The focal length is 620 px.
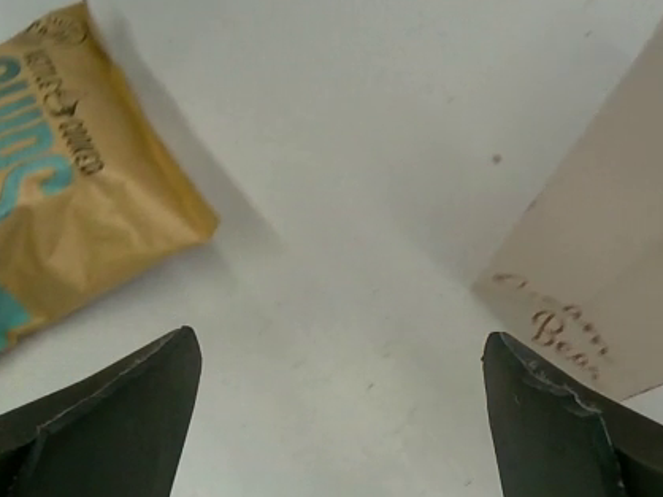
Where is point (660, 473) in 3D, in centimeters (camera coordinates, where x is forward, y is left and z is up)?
(6.4, -3.6, -2.4)

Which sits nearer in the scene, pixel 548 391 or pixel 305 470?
pixel 548 391

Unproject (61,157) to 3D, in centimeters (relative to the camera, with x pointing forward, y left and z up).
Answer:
(33.2, 14.0, 4.7)

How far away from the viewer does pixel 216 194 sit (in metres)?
0.428

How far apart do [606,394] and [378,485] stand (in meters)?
0.143

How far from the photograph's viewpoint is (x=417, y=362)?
38.6 cm

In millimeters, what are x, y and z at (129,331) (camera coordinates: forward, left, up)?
(397, 127, -52)

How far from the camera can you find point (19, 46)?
15.18 inches

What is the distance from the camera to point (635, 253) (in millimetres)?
238

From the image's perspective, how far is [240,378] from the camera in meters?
0.386

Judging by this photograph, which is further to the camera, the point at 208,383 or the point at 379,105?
the point at 379,105

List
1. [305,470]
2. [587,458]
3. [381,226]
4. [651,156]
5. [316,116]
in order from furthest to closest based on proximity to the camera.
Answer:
1. [316,116]
2. [381,226]
3. [305,470]
4. [651,156]
5. [587,458]

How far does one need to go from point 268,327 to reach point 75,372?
122 millimetres

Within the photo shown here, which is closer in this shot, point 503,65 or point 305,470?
point 305,470

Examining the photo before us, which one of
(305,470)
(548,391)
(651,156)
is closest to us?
(548,391)

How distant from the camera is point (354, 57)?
0.463m

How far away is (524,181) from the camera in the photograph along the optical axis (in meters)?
0.427

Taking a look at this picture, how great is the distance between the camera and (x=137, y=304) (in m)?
0.403

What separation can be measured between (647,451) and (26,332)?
379 mm

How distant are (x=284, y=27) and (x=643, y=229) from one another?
330 millimetres

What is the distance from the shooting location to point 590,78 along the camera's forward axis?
17.90 inches

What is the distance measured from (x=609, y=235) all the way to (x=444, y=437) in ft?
0.592

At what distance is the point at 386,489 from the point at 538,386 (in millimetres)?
285
